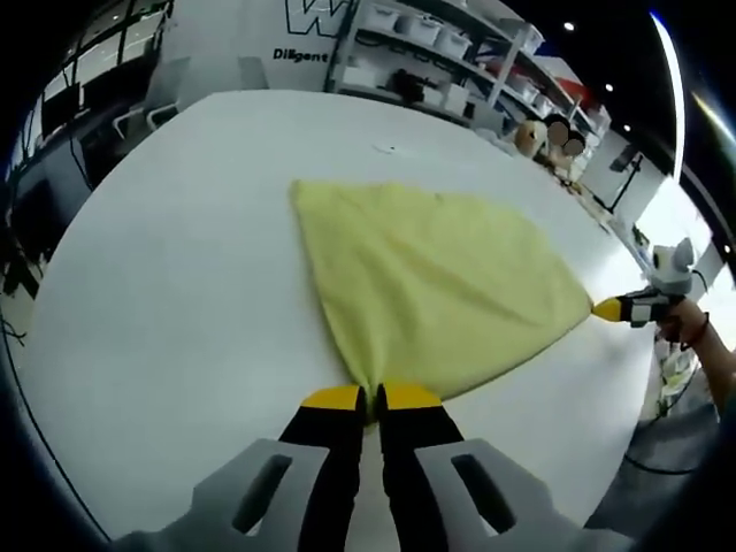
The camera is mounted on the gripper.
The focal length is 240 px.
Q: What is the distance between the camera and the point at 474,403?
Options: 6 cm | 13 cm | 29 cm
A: 13 cm
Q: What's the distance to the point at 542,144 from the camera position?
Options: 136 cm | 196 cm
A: 136 cm
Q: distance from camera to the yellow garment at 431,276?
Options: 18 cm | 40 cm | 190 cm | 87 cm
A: 18 cm
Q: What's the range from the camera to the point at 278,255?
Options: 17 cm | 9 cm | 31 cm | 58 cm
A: 17 cm
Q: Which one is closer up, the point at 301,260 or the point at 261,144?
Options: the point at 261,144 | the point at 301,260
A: the point at 301,260
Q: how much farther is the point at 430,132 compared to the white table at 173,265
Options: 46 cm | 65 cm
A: 46 cm
